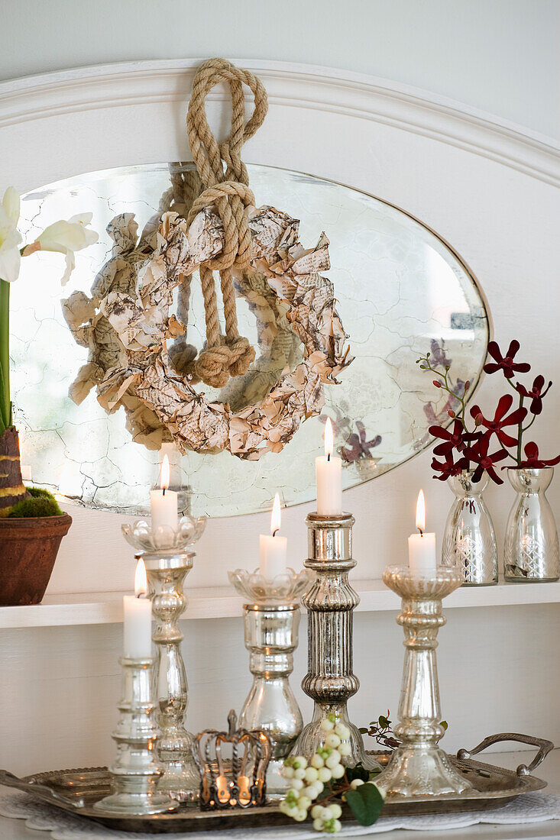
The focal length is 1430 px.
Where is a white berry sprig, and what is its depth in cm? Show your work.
Pixel: (328, 783)
Edge pixels: (321, 721), (339, 831)
Apparent size = sqrt((339 - 321)^2 + (831 - 721)^2) = 111 px
True size ≈ 11.6 cm
Depth = focal length * true size / apparent size = 1430 * 11.6 / 111 = 149.4 cm
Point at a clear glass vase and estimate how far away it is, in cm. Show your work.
Pixel: (532, 529)
Edge pixels: (531, 470), (532, 582)
Apparent size = sqrt((532 - 531)^2 + (582 - 470)^2) = 112 px
True size ≈ 14.1 cm
Depth = focal length * true size / apparent size = 1430 * 14.1 / 112 = 180.0 cm
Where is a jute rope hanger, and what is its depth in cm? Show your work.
Pixel: (227, 209)
Edge pixels: (222, 386), (224, 60)
Apparent size = sqrt((224 - 222)^2 + (386 - 60)^2) = 326 px
True size ≈ 40.2 cm
Depth = focal length * true size / apparent size = 1430 * 40.2 / 326 = 176.3 cm
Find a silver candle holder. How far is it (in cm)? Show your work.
Pixel: (167, 643)
Edge pixels: (162, 527), (180, 801)
Apparent size = sqrt((180 - 162)^2 + (801 - 527)^2) = 275 px
True size ≈ 30.7 cm
Depth = focal length * true size / apparent size = 1430 * 30.7 / 275 = 159.6 cm
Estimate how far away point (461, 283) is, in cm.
188.5
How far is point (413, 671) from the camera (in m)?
1.57
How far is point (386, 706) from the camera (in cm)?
184.2
